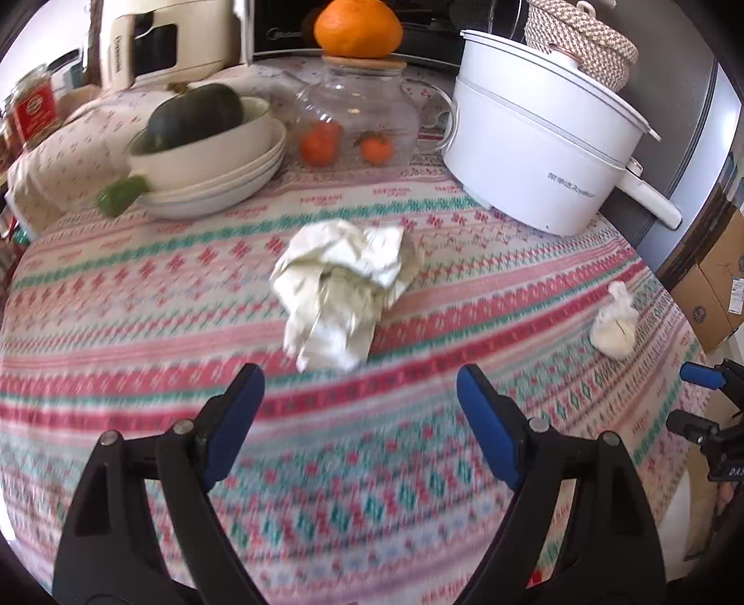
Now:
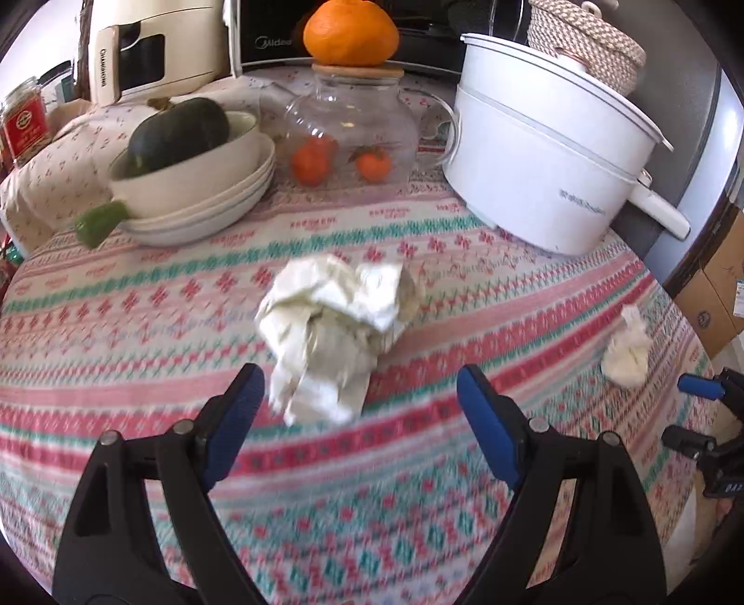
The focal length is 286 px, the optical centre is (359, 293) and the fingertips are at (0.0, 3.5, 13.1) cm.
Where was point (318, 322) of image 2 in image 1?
[328, 279]
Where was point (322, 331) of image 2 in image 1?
[332, 287]
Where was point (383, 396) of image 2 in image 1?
[386, 348]
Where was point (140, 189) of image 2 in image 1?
[159, 164]
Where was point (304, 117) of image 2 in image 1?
[313, 103]
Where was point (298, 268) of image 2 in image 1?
[311, 231]
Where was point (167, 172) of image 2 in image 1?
[185, 149]
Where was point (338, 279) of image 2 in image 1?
[348, 239]
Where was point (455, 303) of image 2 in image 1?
[452, 271]
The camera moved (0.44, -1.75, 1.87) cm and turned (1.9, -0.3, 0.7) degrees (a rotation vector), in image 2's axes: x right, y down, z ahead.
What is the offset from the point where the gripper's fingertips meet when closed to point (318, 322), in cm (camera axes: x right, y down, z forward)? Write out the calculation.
Same point in image 1: (328, 279)
Lens distortion: small
Without the rotation = (328, 279) rotated by (-1.9, 0.3, -0.7) degrees = (329, 289)
Parallax in y = 289 − 322 = -33 px
Pixels from centre = 289 − 293 = -4 px
Depth = (focal length × move down − pixels from centre × move ahead) ÷ parallax = (286 × (-1.75) − (-4) × 1.87) ÷ (-33) = (-500.5 − (-7.48)) ÷ (-33) = -493.02 ÷ (-33) = 14.9 cm
Right of the camera = (x − centre x) × depth ÷ focal length = (318 − 359) × 14.9 ÷ 286 = -2.1 cm
Down from the camera = (y − centre y) × depth ÷ focal length = (322 − 293) × 14.9 ÷ 286 = 1.5 cm
From the fingertips = (right, down, depth) − fingertips = (-2.1, 1.5, 14.9) − (0.0, 3.5, 13.1) = (-2.1, -2.0, 1.8) cm
Would the fingertips close on that exact spot? no
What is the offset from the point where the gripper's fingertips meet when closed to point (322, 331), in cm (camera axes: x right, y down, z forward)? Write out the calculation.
Same point in image 1: (332, 287)
Lens distortion: small
Without the rotation = (332, 287) rotated by (-1.9, 0.3, -0.7) degrees = (334, 297)
Parallax in y = 297 − 331 = -34 px
Pixels from centre = 297 − 293 = 4 px
Depth = (focal length × move down − pixels from centre × move ahead) ÷ parallax = (286 × (-1.75) − 4 × 1.87) ÷ (-34) = (-500.5 − 7.48) ÷ (-34) = -507.98 ÷ (-34) = 14.9 cm
Right of the camera = (x − centre x) × depth ÷ focal length = (322 − 359) × 14.9 ÷ 286 = -1.9 cm
Down from the camera = (y − centre y) × depth ÷ focal length = (331 − 293) × 14.9 ÷ 286 = 2.0 cm
From the fingertips = (right, down, depth) − fingertips = (-1.9, 2.0, 14.9) − (0.0, 3.5, 13.1) = (-1.9, -1.5, 1.8) cm
Would the fingertips close on that exact spot? no
